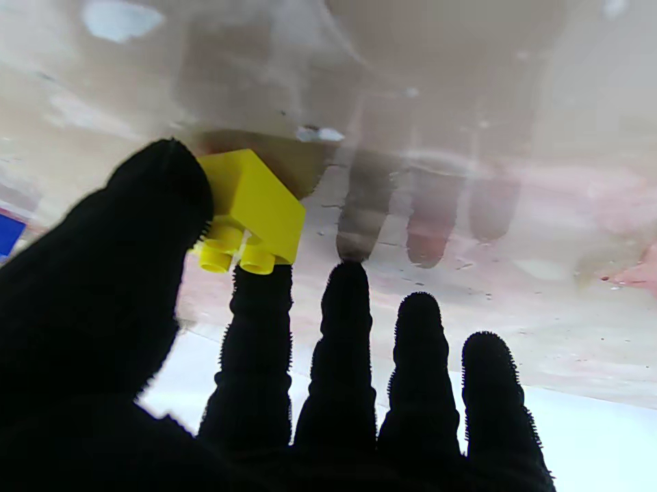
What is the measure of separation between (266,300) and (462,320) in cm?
13.3

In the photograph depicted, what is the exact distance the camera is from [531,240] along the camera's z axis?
0.123 meters

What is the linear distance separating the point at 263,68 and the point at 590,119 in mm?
67

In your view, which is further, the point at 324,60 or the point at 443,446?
the point at 443,446

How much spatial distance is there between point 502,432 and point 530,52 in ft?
0.352

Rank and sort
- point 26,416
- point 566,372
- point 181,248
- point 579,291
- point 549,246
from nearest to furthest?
1. point 26,416
2. point 181,248
3. point 549,246
4. point 579,291
5. point 566,372

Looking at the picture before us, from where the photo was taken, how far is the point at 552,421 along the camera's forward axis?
0.384 meters

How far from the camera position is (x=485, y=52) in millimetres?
67

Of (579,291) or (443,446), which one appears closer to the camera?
(443,446)

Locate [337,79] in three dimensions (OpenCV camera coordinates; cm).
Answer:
(0.2, -3.4, 7.8)

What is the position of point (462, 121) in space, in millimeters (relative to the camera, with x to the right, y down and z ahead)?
(29, -27, 83)

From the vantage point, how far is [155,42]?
7.6 centimetres

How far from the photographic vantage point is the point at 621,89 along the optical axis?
0.229ft

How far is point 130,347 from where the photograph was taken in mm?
57

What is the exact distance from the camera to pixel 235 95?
8.6 centimetres

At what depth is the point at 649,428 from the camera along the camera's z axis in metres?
0.385

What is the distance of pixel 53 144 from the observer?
118 mm

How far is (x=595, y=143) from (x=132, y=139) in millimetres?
119

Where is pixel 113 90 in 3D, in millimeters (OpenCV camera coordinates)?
(-53, -38, 91)

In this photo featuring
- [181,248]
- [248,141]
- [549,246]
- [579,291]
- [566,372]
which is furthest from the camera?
[566,372]

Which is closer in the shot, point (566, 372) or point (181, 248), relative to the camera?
point (181, 248)

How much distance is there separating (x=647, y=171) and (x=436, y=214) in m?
0.050

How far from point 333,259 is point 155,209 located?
0.104 meters
